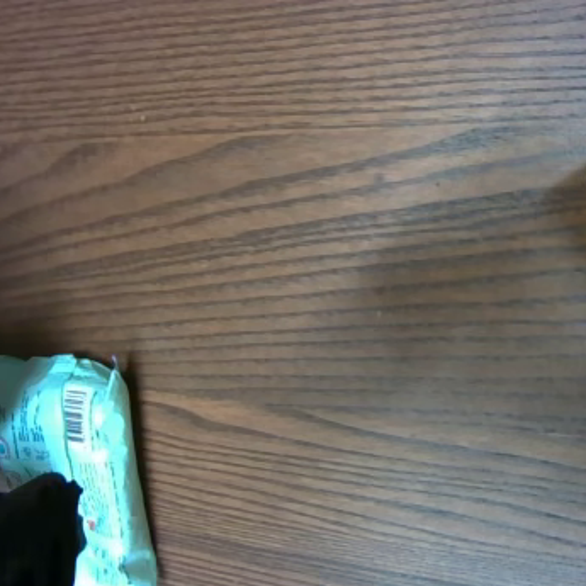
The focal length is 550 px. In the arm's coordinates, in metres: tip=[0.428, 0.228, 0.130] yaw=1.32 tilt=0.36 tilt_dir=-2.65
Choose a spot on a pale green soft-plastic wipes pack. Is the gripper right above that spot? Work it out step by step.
Pale green soft-plastic wipes pack: pixel (58, 396)
Spot straight below the gripper: (453, 338)
Offset right in the image ≈ -0.176 m
Offset up in the image ≈ -0.034 m
Image right, in the arm's axes = (cos(yaw), sin(yaw)) = (cos(1.32), sin(1.32)) = (0.248, 0.969)
Image up, in the arm's axes = (-sin(yaw), cos(yaw)) = (-0.969, 0.248)
Move = offset right × image right + offset up × image up = -0.176 × (0.248, 0.969) + (-0.034) × (-0.969, 0.248) = (-0.011, -0.179) m
Target = tip + move = (0.428, 0.228) + (-0.011, -0.179) = (0.417, 0.049) m
Length of the move = √((-0.011)² + (-0.179)²) = 0.179 m
Lined up (within 0.02 m)? 0.179 ≥ 0.02, so no
